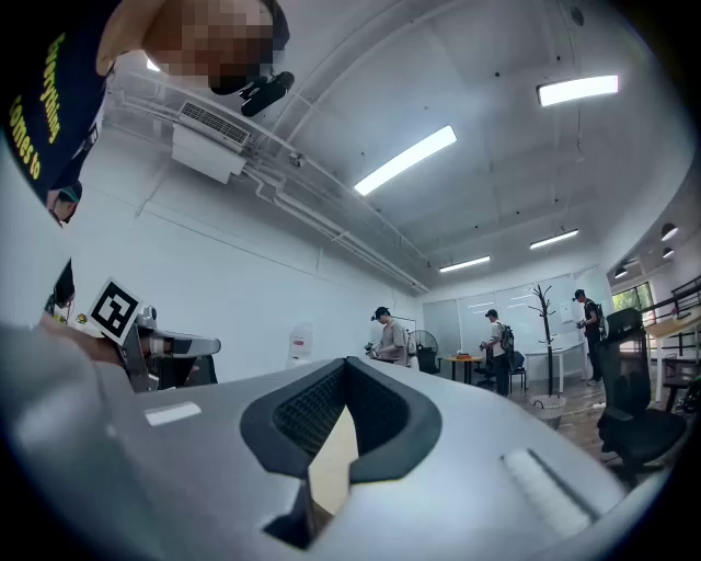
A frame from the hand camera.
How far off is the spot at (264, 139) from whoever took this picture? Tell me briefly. Close to 162 cm.
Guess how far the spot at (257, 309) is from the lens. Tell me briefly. Looks like 195 cm.
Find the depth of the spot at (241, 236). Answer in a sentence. Its depth is about 198 cm.
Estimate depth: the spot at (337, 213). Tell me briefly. Somewhere near 316 cm.
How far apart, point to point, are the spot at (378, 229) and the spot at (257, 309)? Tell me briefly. Roughly 273 cm.
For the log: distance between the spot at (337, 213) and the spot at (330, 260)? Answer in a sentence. That's roughly 99 cm.
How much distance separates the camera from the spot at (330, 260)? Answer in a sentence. The camera is 300 cm from the spot at (330, 260).
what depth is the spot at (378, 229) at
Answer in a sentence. Its depth is about 342 cm.
